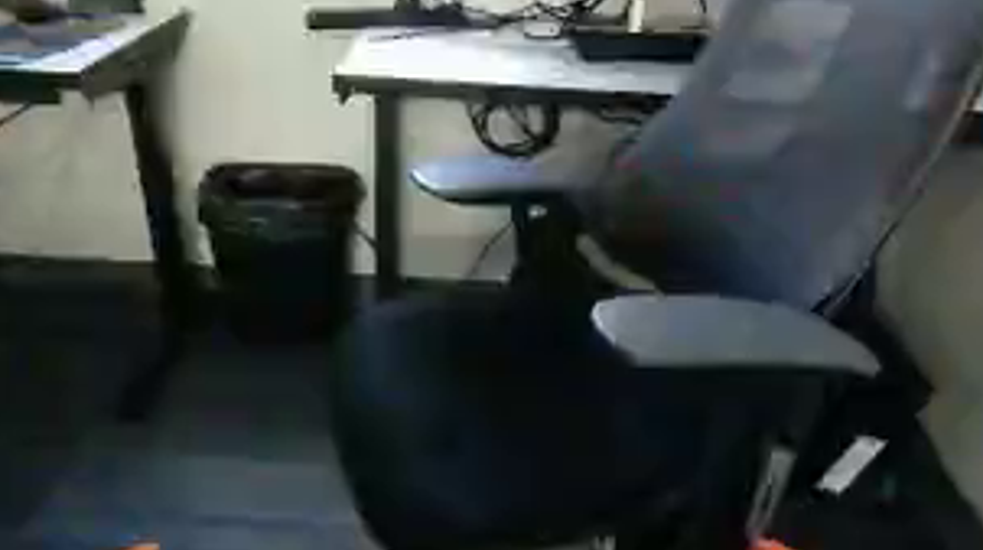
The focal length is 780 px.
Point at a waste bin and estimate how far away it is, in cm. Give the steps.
Pixel: (281, 219)
Edge pixels: (281, 164), (281, 340)
Size in the image = 340 - 164 = 176 px
Physical size: about 43.2 cm
Depth = focal length * physical size / size in the image = 780 * 43.2 / 176 = 191.5 cm
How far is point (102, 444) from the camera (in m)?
1.650
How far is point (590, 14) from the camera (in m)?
1.661
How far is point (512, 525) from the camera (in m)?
0.778
